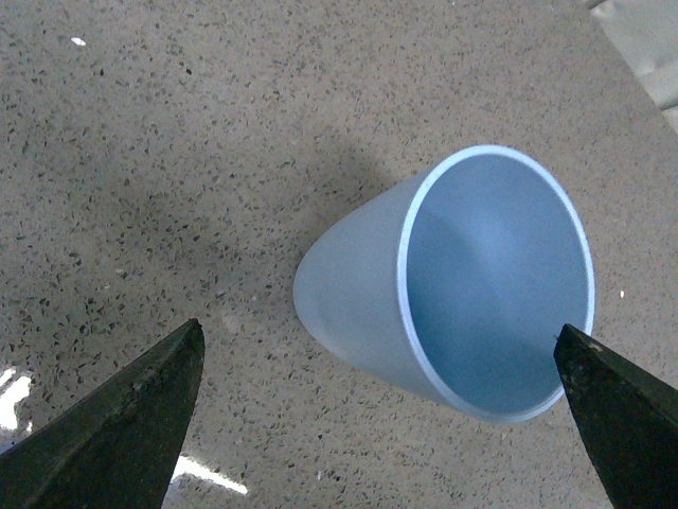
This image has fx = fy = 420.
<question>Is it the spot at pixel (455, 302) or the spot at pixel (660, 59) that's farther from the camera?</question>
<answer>the spot at pixel (660, 59)</answer>
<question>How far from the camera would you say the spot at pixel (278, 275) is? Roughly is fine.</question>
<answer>19 centimetres</answer>
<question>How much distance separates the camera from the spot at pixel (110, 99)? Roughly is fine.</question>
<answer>17 centimetres</answer>
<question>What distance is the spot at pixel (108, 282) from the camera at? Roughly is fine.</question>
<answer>16 centimetres</answer>
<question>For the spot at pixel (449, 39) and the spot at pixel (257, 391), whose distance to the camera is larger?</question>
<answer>the spot at pixel (449, 39)</answer>
